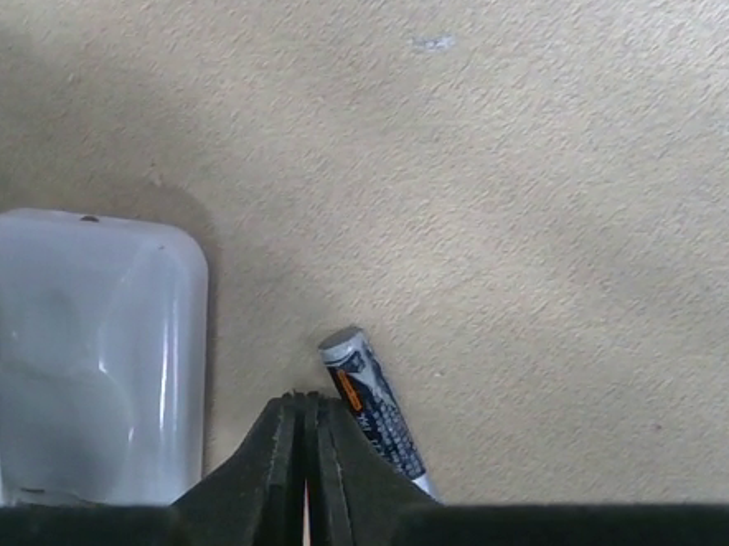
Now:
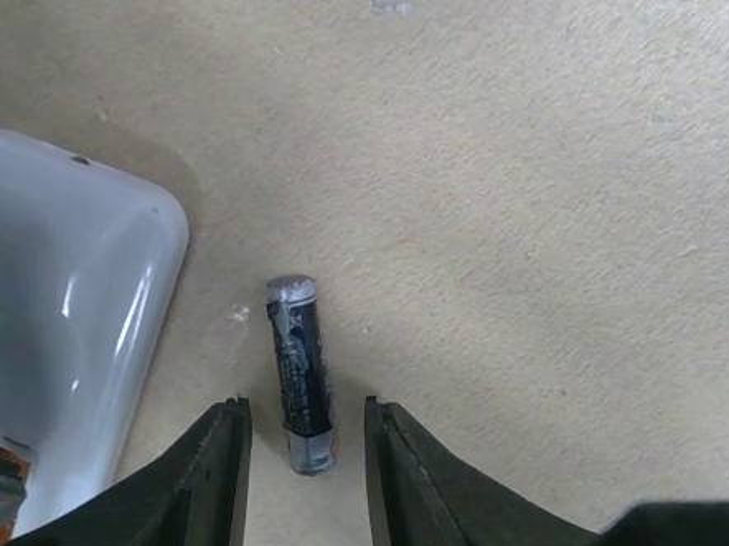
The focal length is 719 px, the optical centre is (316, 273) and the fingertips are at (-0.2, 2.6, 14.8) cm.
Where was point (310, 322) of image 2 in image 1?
[376, 372]
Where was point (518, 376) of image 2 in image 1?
[606, 413]
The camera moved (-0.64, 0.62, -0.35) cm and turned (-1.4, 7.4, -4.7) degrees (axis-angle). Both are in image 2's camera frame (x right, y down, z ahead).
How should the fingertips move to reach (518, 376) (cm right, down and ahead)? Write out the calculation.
Same point in image 1: (606, 413)
Lens distortion: small
Without the rotation = (606, 413) rotated by (1.4, -7.4, 4.7) degrees = (491, 408)
Shift in y = 408 - 376 = 32 px
Pixels from centre = 408 - 273 = 135 px
Depth = (focal length * move down - pixels from centre * move ahead) / shift = (719 * 0.62 - 135 * (-0.35)) / 32 = (445.78 - (-47.25)) / 32 = 493.03 / 32 = 15.4 cm
Right of the camera = (x - centre x) * depth / focal length = (518 - 316) * 15.4 / 719 = 4.3 cm
Down from the camera = (y - centre y) * depth / focal length = (376 - 273) * 15.4 / 719 = 2.2 cm
From the fingertips = (right, down, depth) - fingertips = (4.3, 2.2, 15.4) - (-0.2, 2.6, 14.8) = (4.5, -0.4, 0.6) cm
Between the fingers? maybe
